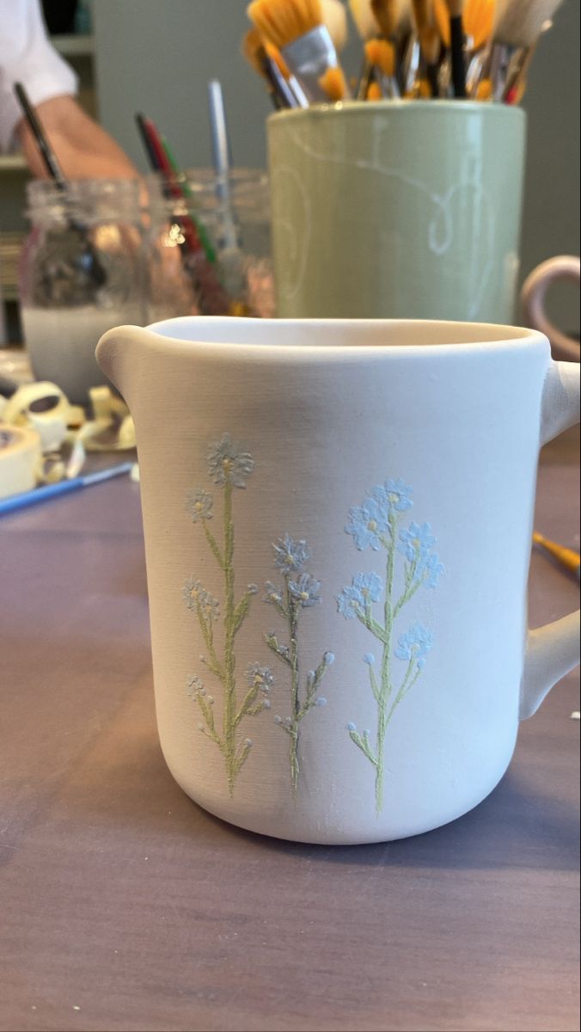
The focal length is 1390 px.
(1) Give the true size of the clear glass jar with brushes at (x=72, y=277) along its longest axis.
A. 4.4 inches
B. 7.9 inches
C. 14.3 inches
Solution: A.
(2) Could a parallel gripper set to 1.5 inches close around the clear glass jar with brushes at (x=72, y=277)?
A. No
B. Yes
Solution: A.
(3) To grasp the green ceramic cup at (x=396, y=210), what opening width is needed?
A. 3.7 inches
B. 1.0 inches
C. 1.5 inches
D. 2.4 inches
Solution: A.
